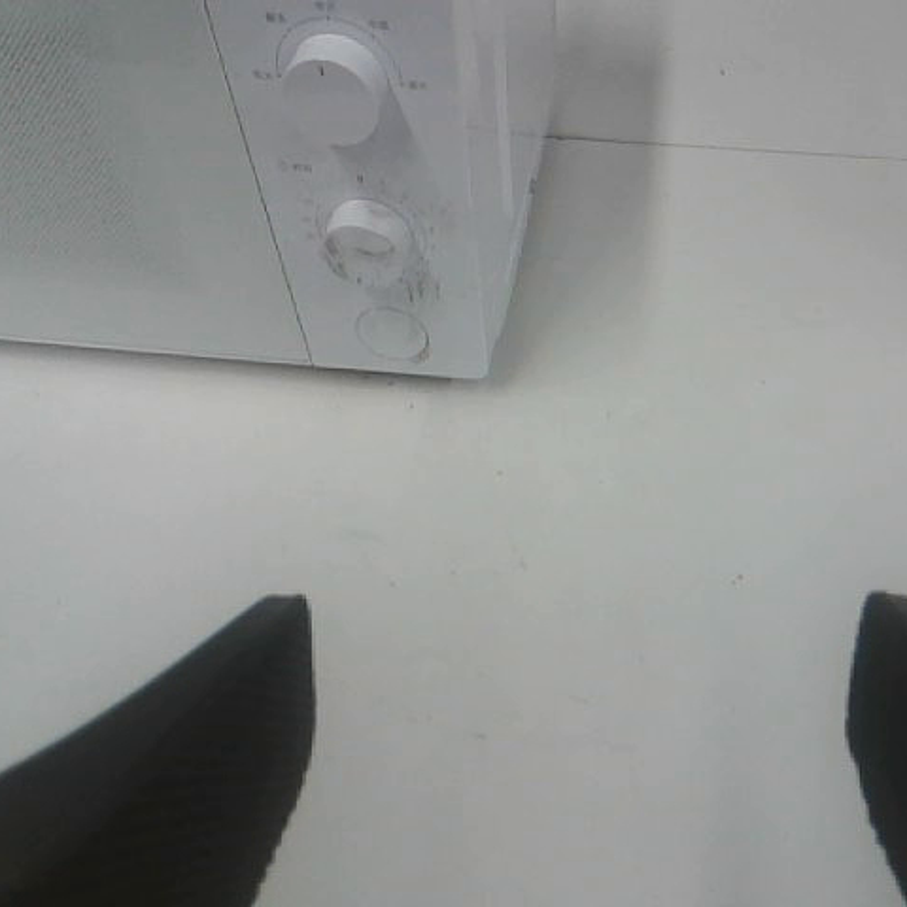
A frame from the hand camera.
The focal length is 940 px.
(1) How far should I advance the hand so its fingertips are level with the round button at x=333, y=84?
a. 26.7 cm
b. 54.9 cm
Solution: a
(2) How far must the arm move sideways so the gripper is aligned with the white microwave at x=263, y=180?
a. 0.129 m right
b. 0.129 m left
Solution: b
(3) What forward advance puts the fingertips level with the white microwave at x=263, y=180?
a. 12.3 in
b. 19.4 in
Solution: a
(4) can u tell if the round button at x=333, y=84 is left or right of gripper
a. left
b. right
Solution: a
